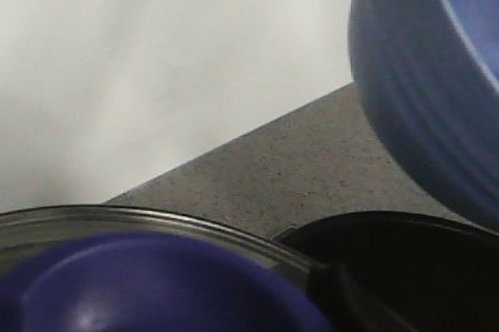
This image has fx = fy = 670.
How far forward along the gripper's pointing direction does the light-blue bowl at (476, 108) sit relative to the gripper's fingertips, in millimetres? Roughly 95 mm
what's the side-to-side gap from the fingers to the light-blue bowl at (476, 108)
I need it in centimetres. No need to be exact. Right by 10 cm
